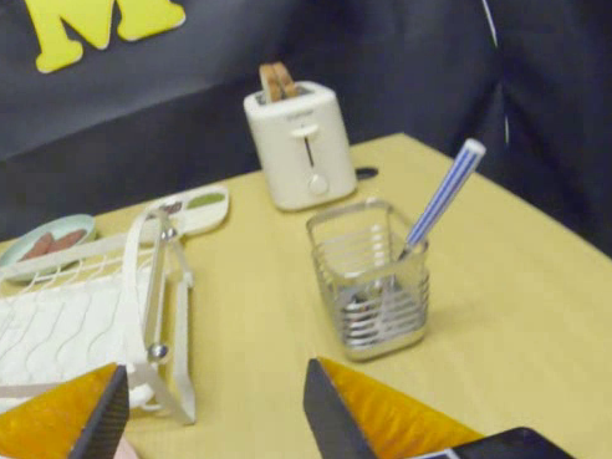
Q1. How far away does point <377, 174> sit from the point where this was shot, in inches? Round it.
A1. 24in

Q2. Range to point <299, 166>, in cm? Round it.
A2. 51cm

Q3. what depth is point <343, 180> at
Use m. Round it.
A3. 0.53m

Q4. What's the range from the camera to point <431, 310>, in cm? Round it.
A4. 32cm

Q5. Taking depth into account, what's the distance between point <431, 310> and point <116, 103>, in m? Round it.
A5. 0.71m

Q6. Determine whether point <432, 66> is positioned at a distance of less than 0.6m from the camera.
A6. Nope

